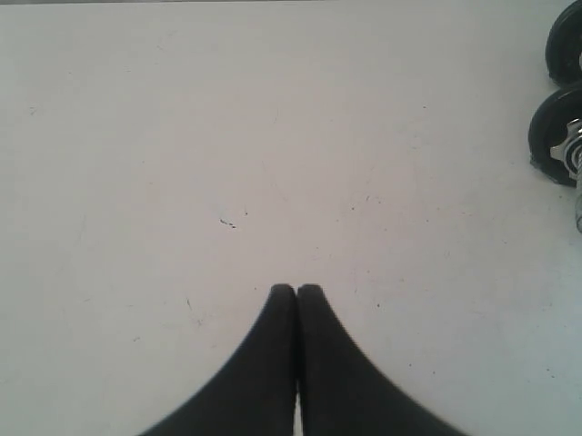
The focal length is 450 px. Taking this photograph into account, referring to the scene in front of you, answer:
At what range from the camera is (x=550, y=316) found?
0.856 ft

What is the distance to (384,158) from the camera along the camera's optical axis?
0.375 metres

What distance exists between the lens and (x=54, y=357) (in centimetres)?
24.4

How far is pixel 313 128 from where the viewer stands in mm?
409

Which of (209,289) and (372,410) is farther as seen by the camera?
(209,289)

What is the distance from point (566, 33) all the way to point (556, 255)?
247 millimetres

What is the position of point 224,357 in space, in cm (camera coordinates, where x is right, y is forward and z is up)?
(-3.5, 24.3, -8.6)

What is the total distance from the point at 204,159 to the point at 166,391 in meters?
0.196

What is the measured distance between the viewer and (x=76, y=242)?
30.5 centimetres

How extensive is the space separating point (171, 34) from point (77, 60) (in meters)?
0.115

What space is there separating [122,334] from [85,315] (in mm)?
28

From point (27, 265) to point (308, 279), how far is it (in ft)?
0.593

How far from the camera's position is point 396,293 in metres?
0.272

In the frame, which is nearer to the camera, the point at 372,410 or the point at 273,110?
the point at 372,410

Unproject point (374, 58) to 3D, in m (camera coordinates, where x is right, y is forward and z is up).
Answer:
(0.096, 0.509, 0.158)

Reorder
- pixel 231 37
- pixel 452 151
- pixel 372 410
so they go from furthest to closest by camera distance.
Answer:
pixel 231 37 > pixel 452 151 > pixel 372 410

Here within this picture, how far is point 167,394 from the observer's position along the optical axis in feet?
0.749

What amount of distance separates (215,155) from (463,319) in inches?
8.98

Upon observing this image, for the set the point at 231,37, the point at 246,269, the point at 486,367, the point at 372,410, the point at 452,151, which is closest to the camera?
the point at 372,410

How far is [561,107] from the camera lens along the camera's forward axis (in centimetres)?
31.7

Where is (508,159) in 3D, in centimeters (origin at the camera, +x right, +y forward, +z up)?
(18.1, 37.2, 3.2)

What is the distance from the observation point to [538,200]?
335 millimetres
